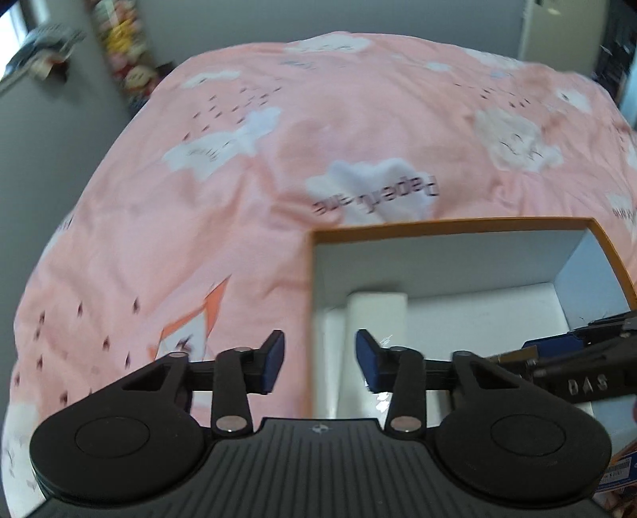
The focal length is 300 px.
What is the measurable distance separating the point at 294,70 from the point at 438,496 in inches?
28.66

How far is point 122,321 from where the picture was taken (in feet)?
0.91

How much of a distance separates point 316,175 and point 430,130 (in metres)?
0.16

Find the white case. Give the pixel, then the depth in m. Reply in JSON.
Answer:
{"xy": [376, 315], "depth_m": 0.263}

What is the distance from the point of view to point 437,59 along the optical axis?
0.63 meters

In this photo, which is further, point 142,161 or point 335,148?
point 142,161

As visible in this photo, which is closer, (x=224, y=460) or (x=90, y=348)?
(x=224, y=460)

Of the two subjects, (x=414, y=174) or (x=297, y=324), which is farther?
(x=414, y=174)

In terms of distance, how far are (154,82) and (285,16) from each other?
850mm

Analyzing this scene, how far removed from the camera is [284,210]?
324 millimetres

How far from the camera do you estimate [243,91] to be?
0.55 meters

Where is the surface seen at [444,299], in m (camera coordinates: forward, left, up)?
(0.291, -0.131, -0.035)

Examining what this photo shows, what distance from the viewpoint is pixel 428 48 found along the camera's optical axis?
2.187ft

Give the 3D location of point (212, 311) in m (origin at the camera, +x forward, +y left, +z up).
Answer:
(0.271, 0.102, -0.043)

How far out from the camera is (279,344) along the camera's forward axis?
126 millimetres

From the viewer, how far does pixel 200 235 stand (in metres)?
0.32

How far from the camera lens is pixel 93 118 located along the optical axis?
111.4 cm

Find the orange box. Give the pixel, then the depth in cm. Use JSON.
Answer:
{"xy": [450, 225], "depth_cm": 21.1}

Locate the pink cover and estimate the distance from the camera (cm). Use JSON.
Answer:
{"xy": [279, 159], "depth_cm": 33.8}

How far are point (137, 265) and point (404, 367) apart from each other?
0.33 m
